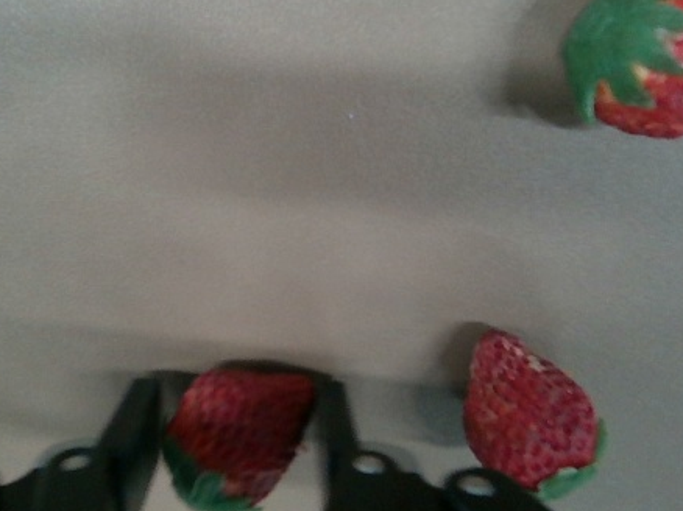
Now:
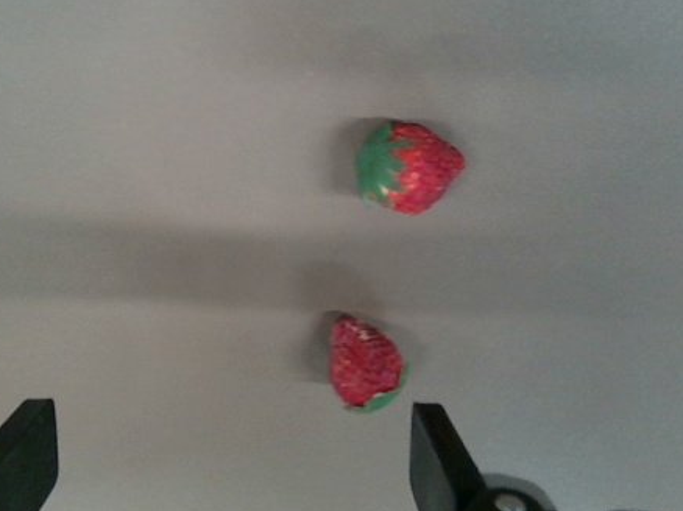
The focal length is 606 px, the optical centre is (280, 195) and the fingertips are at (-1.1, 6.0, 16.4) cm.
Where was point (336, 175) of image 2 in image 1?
[514, 79]
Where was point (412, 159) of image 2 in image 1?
out of view
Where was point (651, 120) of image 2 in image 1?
out of view
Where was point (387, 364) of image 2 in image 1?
[581, 417]
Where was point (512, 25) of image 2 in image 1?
out of view
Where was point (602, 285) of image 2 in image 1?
out of view
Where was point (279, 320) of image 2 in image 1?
[385, 330]
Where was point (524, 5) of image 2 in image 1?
out of view
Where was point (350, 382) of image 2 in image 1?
[516, 442]
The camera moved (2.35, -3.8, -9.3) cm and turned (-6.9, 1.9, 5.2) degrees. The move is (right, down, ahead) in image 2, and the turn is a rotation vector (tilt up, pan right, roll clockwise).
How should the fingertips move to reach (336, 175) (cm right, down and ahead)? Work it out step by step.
In image 1: (514, 79)
Lens distortion: small
Corrected for the turn = (514, 79) rotated by (6.9, -1.9, -5.2) degrees = (483, -17)
Parallax in y = -17 - 175 = -192 px
Pixels from centre = -17 - 195 = -212 px
Depth = (focal length * move down - pixels from centre * move ahead) / parallax = (606 * (-3.8) - (-212) * (-9.3)) / (-192) = (-2302.8 - 1971.6) / (-192) = -4274.4 / (-192) = 22.3 cm
Right of the camera = (x - centre x) * depth / focal length = (336 - 280) * 22.3 / 606 = 2.1 cm
Down from the camera = (y - centre y) * depth / focal length = (175 - 195) * 22.3 / 606 = -0.7 cm
From the fingertips = (right, down, depth) - fingertips = (2.1, -0.7, 22.3) - (-1.1, 6.0, 16.4) = (3.2, -6.7, 5.9) cm
Between the fingers? no
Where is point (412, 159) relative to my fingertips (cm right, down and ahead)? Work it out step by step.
In image 1: out of view, so can't triangulate
Estimated depth ~ 19.2 cm
Right of the camera = (x - centre x) * depth / focal length = (412 - 280) * 19.2 / 606 = 4.2 cm
Down from the camera = (y - centre y) * depth / focal length = (159 - 195) * 19.2 / 606 = -1.1 cm
From the fingertips = (right, down, depth) - fingertips = (4.2, -1.1, 19.2) - (-1.1, 6.0, 16.4) = (5.3, -7.1, 2.8) cm
Between the fingers? no
